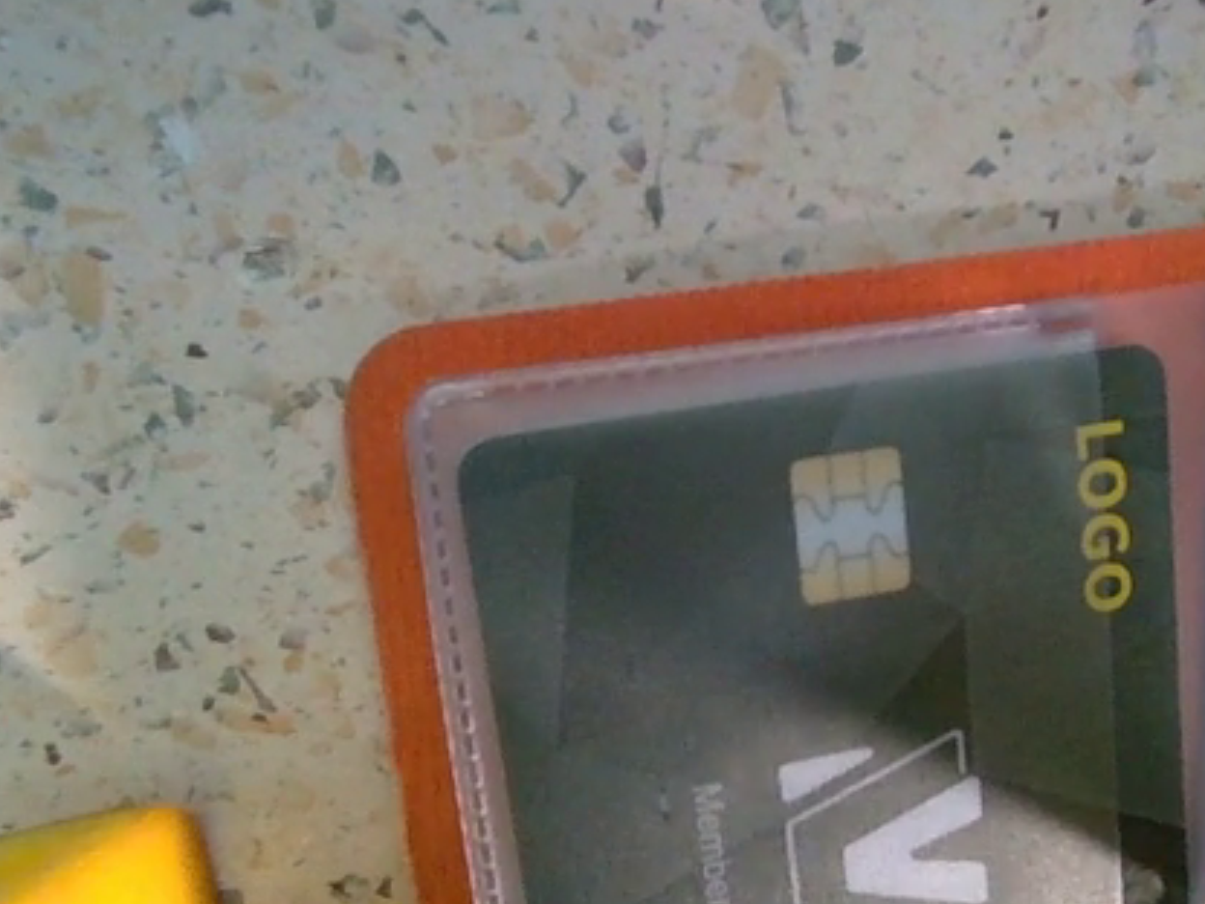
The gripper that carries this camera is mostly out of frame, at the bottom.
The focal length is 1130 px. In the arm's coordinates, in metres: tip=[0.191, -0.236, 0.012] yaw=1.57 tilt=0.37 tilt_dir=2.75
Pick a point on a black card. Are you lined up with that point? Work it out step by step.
Black card: pixel (850, 693)
Going straight down, the gripper lands at: (718, 870)
Error right in the picture ≈ 0.011 m
Error up in the picture ≈ 0.014 m
Picture right, in the arm's axes = (cos(yaw), sin(yaw)) = (cos(1.57), sin(1.57)) = (0.001, 1.000)
Picture up, in the arm's axes = (-sin(yaw), cos(yaw)) = (-1.000, 0.001)
Move = error right · picture right + error up · picture up = 0.011 · (0.001, 1.000) + 0.014 · (-1.000, 0.001) = (-0.014, 0.011) m
New position = tip + move = (0.191, -0.236) + (-0.014, 0.011) = (0.177, -0.225) m
Distance to move = √((-0.014)² + 0.011²) = 0.018 m
Lined up (within 0.02 m)? 0.018 < 0.02, so yes
